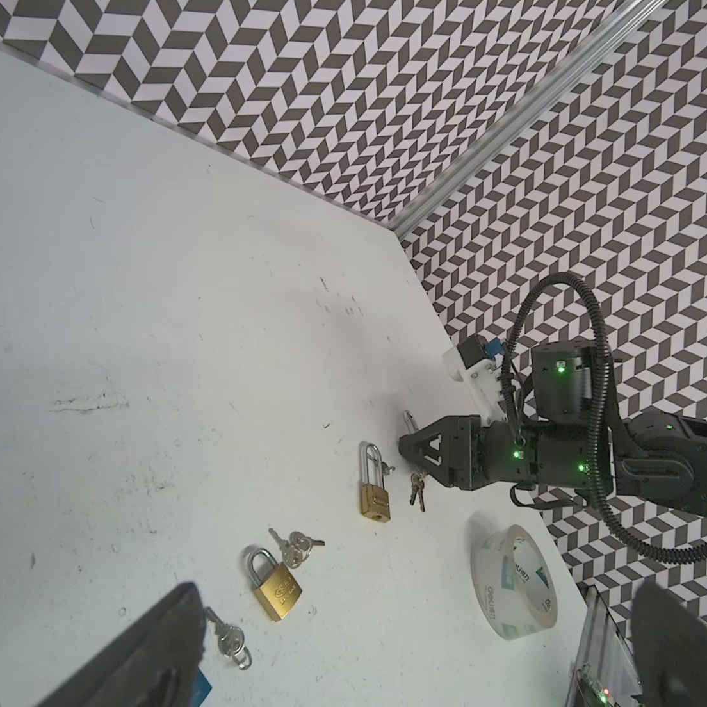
- Measuring each object's horizontal distance from the right edge of the image, which is closer, the brass padlock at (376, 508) or the tape roll?
= the tape roll
- If a person has spotted the tape roll, is looking leftward in the picture the right advice for finding the brass padlock?
= yes
